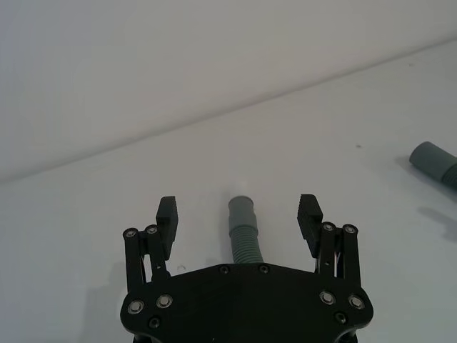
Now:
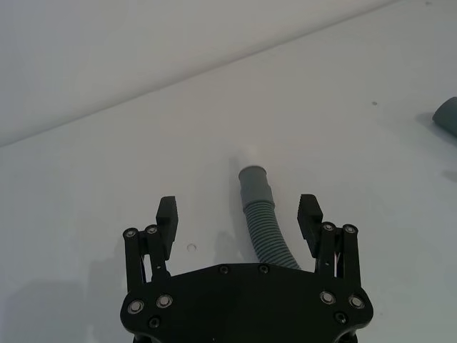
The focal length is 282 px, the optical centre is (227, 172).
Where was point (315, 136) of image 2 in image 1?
[301, 175]
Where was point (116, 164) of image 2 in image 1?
[122, 196]
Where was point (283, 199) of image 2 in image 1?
[267, 229]
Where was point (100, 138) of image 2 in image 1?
[111, 173]
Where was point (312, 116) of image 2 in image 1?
[299, 158]
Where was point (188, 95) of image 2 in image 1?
[191, 139]
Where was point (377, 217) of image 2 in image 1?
hidden
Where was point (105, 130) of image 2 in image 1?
[116, 167]
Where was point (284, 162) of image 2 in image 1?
[270, 197]
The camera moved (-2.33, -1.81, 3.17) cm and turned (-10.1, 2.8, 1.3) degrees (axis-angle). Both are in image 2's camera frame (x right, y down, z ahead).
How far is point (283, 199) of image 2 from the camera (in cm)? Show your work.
Match in image 1: (267, 229)
Lens distortion: small
Without the rotation = (267, 229) rotated by (10.1, -2.8, -1.3) degrees = (253, 178)
Disparity in x = 253 - 283 = -30 px
Pixels from centre = 253 - 227 = 26 px
Depth = (focal length * move right - pixels from centre * move ahead) / disparity = (282 * (-2.33) - 26 * 3.17) / (-30) = (-657.06 - 82.42) / (-30) = -739.48 / (-30) = 24.6 cm
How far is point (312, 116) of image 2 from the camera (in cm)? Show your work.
Match in image 1: (299, 158)
Lens distortion: small
Without the rotation = (299, 158) rotated by (10.1, -2.8, -1.3) degrees = (285, 106)
Disparity in x = 285 - 312 = -27 px
Pixels from centre = 285 - 227 = 58 px
Depth = (focal length * move right - pixels from centre * move ahead) / disparity = (282 * (-2.33) - 58 * 3.17) / (-27) = (-657.06 - 183.86) / (-27) = -840.92 / (-27) = 31.1 cm
